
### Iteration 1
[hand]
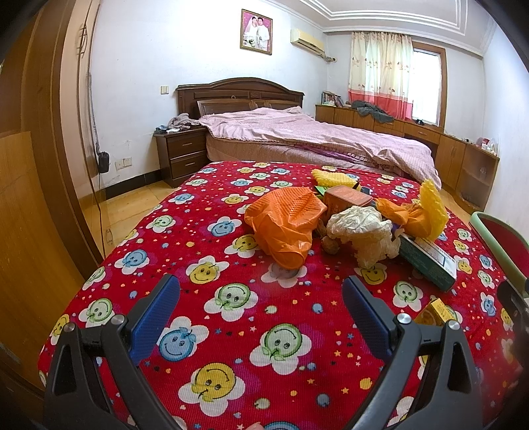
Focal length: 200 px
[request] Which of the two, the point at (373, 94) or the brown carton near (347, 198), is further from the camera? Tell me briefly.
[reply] Looks like the point at (373, 94).
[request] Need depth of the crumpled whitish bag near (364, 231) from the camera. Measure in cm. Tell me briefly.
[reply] 16.2 centimetres, roughly.
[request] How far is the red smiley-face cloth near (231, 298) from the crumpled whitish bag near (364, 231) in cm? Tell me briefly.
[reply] Looks like 12.6 centimetres.

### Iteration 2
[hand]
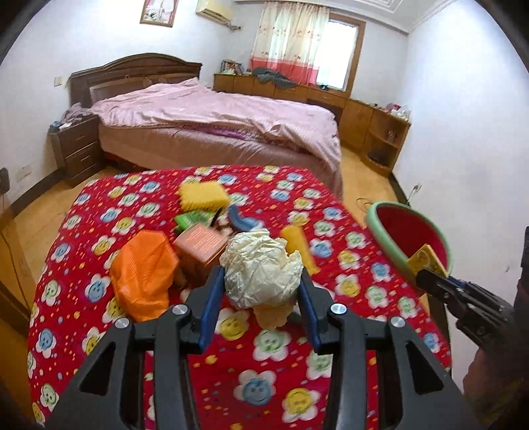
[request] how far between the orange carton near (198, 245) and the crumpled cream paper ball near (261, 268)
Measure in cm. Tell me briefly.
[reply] That's roughly 12.9 centimetres.
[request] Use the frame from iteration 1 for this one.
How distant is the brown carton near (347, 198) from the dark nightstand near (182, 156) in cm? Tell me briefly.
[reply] Roughly 177.3 centimetres in a straight line.
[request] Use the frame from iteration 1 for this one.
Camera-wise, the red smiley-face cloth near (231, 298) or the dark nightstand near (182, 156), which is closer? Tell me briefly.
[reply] The red smiley-face cloth is closest.
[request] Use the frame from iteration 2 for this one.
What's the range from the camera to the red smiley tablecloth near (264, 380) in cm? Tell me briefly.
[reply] Approximately 14.6 centimetres.
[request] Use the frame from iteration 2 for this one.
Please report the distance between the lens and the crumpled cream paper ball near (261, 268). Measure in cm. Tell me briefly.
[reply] It's about 10.1 centimetres away.
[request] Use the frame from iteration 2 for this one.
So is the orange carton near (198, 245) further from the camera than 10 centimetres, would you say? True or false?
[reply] True
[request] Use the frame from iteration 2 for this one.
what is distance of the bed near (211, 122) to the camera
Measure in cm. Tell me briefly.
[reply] That's 99.7 centimetres.
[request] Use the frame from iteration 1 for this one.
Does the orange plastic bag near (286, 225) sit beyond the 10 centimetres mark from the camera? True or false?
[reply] True
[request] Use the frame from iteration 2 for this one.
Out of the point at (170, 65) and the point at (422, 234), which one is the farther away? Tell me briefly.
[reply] It's the point at (170, 65).
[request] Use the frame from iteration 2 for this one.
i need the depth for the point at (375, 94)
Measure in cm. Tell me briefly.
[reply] The point at (375, 94) sits about 252.8 centimetres away.
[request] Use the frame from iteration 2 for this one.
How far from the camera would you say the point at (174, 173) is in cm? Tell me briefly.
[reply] Estimated at 40.5 centimetres.
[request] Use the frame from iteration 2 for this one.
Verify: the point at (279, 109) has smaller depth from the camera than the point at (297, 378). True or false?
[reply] False
